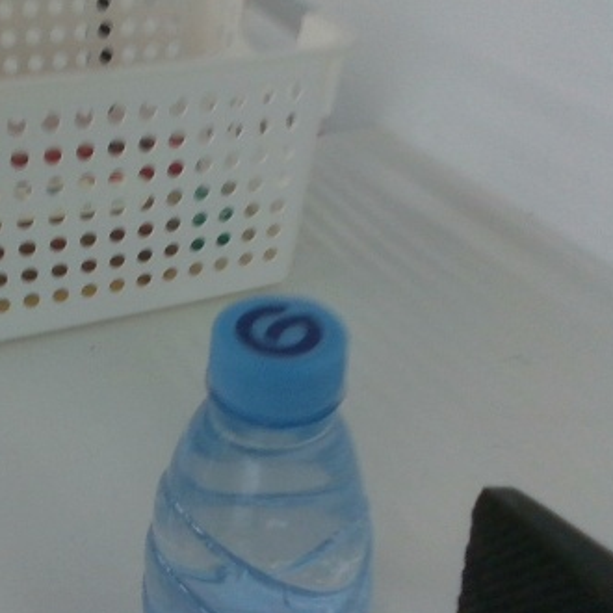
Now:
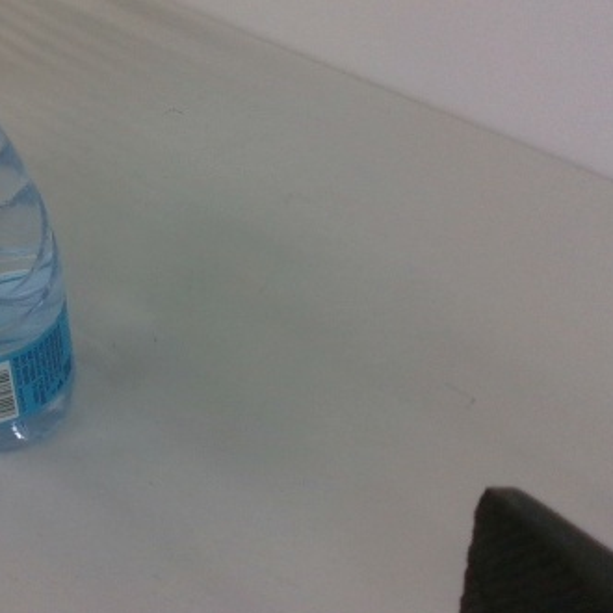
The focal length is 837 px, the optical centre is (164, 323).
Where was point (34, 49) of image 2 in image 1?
[369, 251]
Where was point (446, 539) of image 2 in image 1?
out of view
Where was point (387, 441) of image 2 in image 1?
out of view
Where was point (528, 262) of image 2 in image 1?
out of view
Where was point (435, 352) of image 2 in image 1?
out of view
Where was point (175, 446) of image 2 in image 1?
out of view
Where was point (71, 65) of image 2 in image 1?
[408, 279]
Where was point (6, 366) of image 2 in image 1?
out of view
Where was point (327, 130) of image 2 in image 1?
out of view
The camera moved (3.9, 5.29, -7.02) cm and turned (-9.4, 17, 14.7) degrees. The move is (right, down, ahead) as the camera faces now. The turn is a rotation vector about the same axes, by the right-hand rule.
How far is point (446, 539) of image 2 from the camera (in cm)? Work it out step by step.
In image 1: out of view, so can't triangulate
Depth by eye ≈ 32.7 cm
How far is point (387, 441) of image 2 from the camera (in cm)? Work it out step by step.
In image 1: out of view, so can't triangulate
Depth by eye ≈ 36.2 cm
